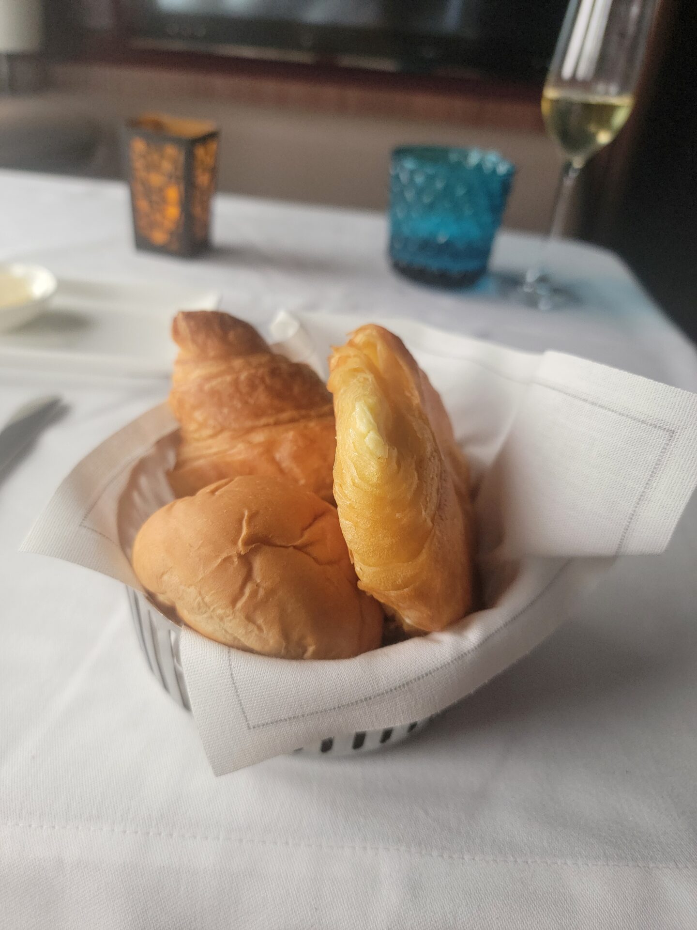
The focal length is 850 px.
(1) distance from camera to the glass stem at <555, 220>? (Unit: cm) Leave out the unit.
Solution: 62.3
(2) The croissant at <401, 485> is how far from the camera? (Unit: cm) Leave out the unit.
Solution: 29.0
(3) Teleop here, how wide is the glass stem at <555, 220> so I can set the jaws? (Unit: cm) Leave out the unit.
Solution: 0.9
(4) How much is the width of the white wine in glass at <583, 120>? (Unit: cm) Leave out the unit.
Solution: 5.4
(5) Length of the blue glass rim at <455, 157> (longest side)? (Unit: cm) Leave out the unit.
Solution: 8.9
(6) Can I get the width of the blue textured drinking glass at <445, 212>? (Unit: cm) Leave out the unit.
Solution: 7.8
